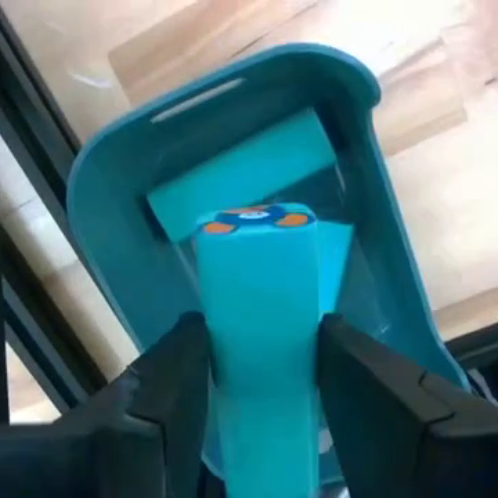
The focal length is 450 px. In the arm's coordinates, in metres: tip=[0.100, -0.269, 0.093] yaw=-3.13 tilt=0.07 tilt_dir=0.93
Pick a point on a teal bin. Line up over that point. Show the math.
Teal bin: pixel (299, 78)
Spot straight below the gripper: (263, 331)
Error right in the picture ≈ 0.014 m
Error up in the picture ≈ 0.055 m
Picture right, in the arm's axes = (cos(yaw), sin(yaw)) = (cos(-3.13), sin(-3.13)) = (-1.000, -0.012)
Picture up, in the arm's axes = (-sin(yaw), cos(yaw)) = (0.012, -1.000)
Move = error right × picture right + error up × picture up = 0.014 × (-1.000, -0.012) + 0.055 × (0.012, -1.000) = (-0.013, -0.055) m
Target = tip + move = (0.100, -0.269) + (-0.013, -0.055) = (0.087, -0.324) m
Length of the move = √((-0.013)² + (-0.055)²) = 0.057 m
Already lined up (within 0.02 m)? 0.057 ≥ 0.02, so no
